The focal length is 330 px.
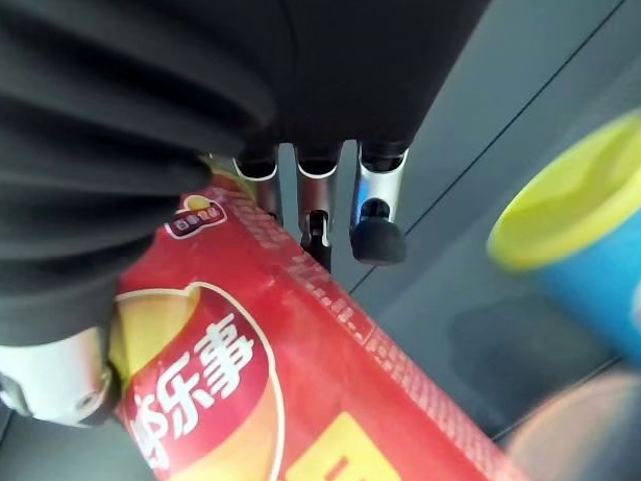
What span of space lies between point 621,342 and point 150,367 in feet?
0.642

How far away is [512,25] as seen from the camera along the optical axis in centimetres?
27.5

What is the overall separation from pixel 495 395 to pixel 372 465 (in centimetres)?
37.1

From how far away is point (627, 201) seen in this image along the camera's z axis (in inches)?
5.26

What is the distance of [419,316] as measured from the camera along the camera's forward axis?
367mm

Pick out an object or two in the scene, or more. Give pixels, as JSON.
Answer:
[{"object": "blue can", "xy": [593, 250]}]

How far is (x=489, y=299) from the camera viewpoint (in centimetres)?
34.2

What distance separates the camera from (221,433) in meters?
0.075

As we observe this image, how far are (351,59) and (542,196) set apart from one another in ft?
0.489

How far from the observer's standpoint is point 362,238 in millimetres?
123

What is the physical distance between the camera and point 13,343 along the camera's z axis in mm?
62

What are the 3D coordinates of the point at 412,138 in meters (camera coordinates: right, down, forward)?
(0.028, -0.031, 0.104)

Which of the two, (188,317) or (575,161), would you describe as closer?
(188,317)

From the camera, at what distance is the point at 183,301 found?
8.5 cm

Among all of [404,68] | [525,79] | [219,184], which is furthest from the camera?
[525,79]

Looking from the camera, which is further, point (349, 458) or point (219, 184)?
point (219, 184)

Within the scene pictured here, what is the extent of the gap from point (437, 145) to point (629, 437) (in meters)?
0.275

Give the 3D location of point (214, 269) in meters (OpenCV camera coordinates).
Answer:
(-0.029, 0.008, 0.088)
